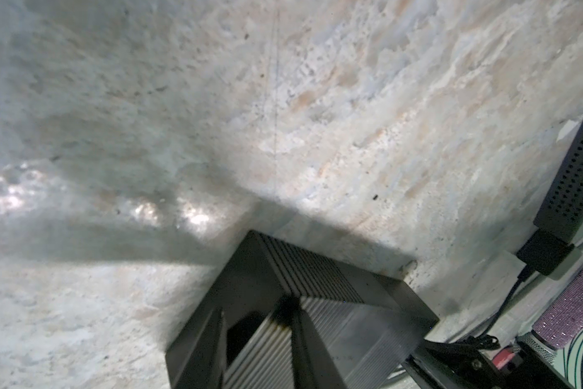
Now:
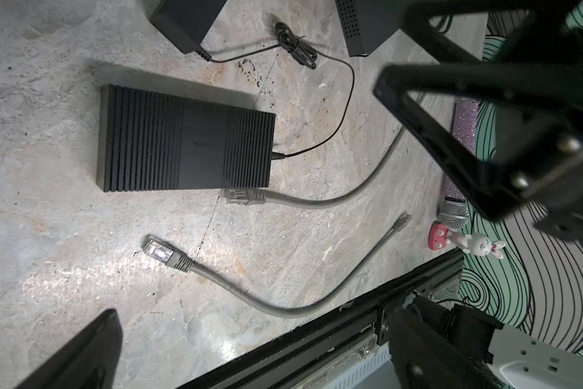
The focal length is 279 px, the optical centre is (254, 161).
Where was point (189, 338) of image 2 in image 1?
out of view
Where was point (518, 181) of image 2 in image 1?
moved
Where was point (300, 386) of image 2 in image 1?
out of view
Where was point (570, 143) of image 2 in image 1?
moved
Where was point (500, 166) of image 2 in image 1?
moved
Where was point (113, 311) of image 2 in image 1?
moved
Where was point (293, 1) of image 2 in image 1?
[511, 177]
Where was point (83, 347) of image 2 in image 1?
on the gripper
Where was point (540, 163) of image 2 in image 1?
moved
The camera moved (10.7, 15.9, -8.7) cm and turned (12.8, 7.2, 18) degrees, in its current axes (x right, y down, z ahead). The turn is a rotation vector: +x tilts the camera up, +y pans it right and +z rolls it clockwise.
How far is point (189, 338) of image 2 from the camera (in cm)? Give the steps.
In image 1: out of view, so can't triangulate
Depth by eye ~ 26.4 cm
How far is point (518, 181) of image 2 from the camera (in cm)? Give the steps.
In image 1: it moved, so can't triangulate
Depth by eye ~ 11.1 cm
